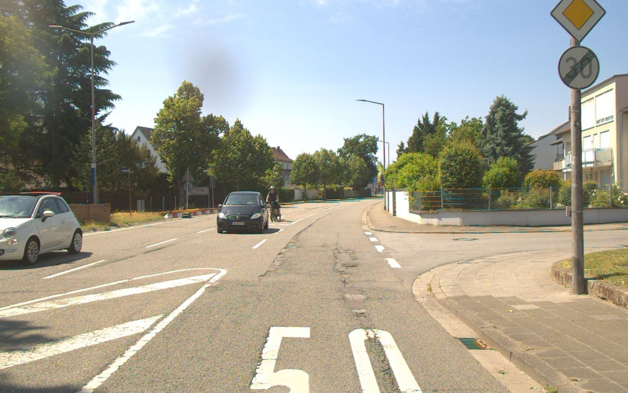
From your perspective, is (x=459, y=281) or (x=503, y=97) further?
(x=503, y=97)

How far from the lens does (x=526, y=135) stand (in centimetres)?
7092

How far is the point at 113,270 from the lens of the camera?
37.8 ft

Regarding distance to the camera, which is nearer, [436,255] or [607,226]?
[436,255]

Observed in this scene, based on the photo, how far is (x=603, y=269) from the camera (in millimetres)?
8362

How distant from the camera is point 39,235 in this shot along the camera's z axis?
12.7m

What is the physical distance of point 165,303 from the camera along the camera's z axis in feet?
26.3

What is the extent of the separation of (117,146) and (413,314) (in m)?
37.3

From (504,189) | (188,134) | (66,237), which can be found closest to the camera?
(66,237)

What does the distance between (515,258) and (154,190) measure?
149 ft

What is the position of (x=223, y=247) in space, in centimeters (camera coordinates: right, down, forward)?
(-263, 140, 1644)

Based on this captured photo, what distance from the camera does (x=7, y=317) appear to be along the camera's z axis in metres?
7.12

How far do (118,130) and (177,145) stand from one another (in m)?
4.89

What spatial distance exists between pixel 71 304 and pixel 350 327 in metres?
3.97

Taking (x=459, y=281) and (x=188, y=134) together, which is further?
(x=188, y=134)

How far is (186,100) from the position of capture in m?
52.6

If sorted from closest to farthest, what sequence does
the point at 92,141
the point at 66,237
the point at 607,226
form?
the point at 66,237, the point at 607,226, the point at 92,141

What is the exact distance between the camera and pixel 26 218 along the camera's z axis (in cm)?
1260

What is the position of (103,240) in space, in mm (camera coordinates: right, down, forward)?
(-6954, 1371, 18828)

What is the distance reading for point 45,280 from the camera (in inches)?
402

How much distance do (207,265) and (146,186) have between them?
43.5 m

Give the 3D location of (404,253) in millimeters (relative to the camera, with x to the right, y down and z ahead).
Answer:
(2299, 1374, 14473)

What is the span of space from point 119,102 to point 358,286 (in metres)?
43.1
